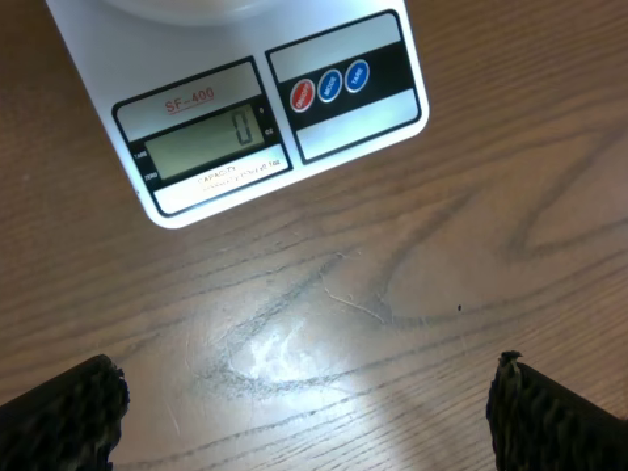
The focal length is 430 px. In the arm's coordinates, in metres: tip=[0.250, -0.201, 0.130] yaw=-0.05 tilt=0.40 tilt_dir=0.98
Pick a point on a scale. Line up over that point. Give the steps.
Scale: at (248, 102)
Spot straight below the gripper: (255, 270)
Gap right in the picture: about -0.004 m
Gap up in the picture: about 0.083 m
Picture right, in the arm's axes = (cos(yaw), sin(yaw)) = (cos(-0.05), sin(-0.05)) = (0.999, -0.050)
Picture up, in the arm's axes = (-sin(yaw), cos(yaw)) = (0.050, 0.999)
Move = gap right * picture right + gap up * picture up = -0.004 * (0.999, -0.050) + 0.083 * (0.050, 0.999) = (0.000, 0.083) m
Goal = tip + move = (0.250, -0.201) + (0.000, 0.083) = (0.250, -0.118) m
Length of the move = sqrt(0.000^2 + 0.083^2) = 0.083 m
Lined up to begin with (within 0.02 m)? 0.083 >= 0.02, so no
